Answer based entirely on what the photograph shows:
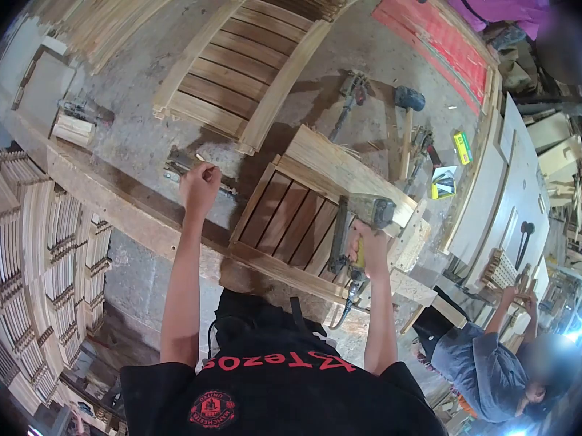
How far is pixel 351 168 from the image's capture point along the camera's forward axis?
0.57 metres

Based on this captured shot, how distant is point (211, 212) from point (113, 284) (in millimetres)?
1399

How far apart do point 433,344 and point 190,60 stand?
1.44m

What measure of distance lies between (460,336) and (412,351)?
1.55 meters

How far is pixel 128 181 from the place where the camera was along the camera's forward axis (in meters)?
0.53

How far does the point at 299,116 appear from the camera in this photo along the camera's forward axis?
56.3 centimetres

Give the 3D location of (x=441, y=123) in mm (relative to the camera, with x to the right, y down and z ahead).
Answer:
(550, -349, 631)

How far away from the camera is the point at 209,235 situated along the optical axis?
0.62m

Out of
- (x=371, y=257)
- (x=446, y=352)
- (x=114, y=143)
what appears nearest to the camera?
(x=371, y=257)

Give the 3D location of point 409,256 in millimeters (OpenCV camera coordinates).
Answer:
(402, 130, 680)

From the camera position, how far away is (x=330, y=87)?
1.825ft

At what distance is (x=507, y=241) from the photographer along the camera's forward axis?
73.7 cm

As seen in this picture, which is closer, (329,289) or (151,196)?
(151,196)

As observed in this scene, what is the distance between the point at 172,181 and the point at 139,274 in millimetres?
1209

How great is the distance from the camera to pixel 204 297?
1.39m

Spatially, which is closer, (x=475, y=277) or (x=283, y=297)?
(x=283, y=297)

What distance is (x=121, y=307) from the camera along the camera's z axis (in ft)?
4.26

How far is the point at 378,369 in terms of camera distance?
0.36 metres

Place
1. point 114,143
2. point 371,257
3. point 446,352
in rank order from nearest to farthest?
point 371,257 → point 114,143 → point 446,352

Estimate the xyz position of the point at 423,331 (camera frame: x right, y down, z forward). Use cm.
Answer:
(67.0, 57.9, 88.6)

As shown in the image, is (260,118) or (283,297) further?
(283,297)

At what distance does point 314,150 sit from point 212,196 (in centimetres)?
27.9

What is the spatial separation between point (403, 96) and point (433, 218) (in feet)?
1.48
